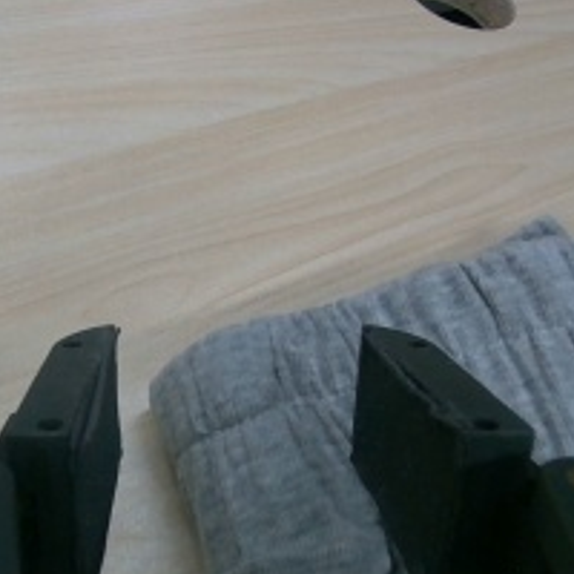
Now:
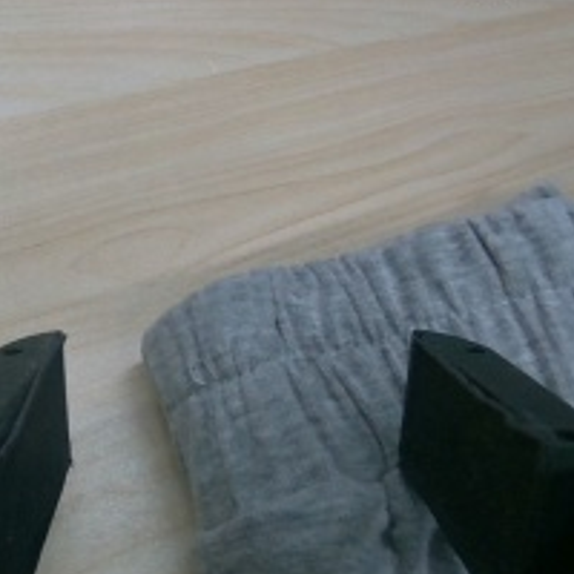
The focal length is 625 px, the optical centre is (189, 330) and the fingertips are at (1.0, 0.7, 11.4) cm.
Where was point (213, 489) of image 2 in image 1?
[219, 536]
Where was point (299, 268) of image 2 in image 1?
[297, 315]
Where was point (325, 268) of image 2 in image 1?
[323, 314]
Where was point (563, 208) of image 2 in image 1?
[556, 247]
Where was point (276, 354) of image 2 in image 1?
[276, 401]
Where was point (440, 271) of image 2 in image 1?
[435, 314]
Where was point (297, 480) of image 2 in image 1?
[298, 526]
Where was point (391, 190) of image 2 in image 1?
[393, 228]
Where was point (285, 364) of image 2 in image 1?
[285, 411]
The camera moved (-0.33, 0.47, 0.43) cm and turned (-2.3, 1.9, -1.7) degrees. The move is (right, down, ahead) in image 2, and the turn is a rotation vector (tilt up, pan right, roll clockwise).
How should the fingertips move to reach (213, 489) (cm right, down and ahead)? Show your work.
In image 1: (219, 536)
Lens distortion: small
With the camera's turn undone = (219, 536) rotated by (2.3, -1.9, 1.7) degrees = (192, 509)
Parallax in x = 192 - 213 = -21 px
Pixels from centre = 192 - 189 = 3 px
Depth = (focal length * move right - pixels from centre * move ahead) / parallax = (625 * (-0.33) - 3 * 0.43) / (-21) = (-206.25 - 1.29) / (-21) = -207.54 / (-21) = 9.9 cm
Right of the camera = (x - centre x) * depth / focal length = (213 - 189) * 9.9 / 625 = 0.4 cm
Down from the camera = (y - centre y) * depth / focal length = (489 - 330) * 9.9 / 625 = 2.5 cm
Offset = (right, down, depth) - fingertips = (0.4, 2.5, 9.9) - (1.0, 0.7, 11.4) = (-0.6, 1.8, -1.5) cm
Between the fingers? maybe
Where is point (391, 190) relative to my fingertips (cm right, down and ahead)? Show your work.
In image 1: (393, 228)
Lens distortion: small
With the camera's turn undone = (393, 228) rotated by (2.3, -1.9, 1.7) degrees = (375, 209)
Parallax in y = 209 - 190 = 19 px
Pixels from centre = 209 - 330 = -121 px
Depth = (focal length * move down - pixels from centre * move ahead) / parallax = (625 * 0.47 - (-121) * 0.43) / 19 = (293.75 - (-52.03)) / 19 = 345.78 / 19 = 18.2 cm
Right of the camera = (x - centre x) * depth / focal length = (391 - 189) * 18.2 / 625 = 5.9 cm
Down from the camera = (y - centre y) * depth / focal length = (190 - 330) * 18.2 / 625 = -4.1 cm
Offset = (right, down, depth) - fingertips = (5.9, -4.1, 18.2) - (1.0, 0.7, 11.4) = (4.9, -4.8, 6.8) cm
Between the fingers? no
